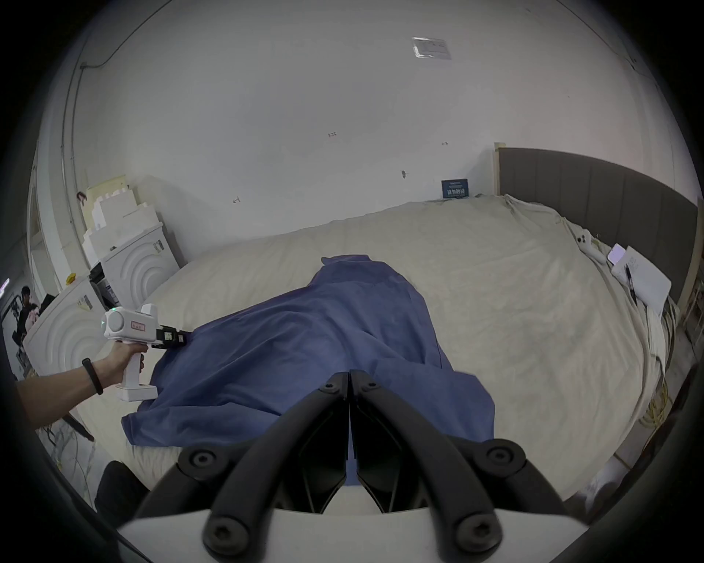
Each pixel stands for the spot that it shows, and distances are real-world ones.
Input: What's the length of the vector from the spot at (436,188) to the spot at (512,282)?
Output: ~88.4 cm.
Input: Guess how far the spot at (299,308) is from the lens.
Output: ~42.7 cm.
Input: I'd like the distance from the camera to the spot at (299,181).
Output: ~103.1 cm.
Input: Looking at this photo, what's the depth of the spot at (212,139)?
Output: ~85.0 cm.
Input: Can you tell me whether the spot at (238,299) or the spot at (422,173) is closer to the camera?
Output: The spot at (238,299).
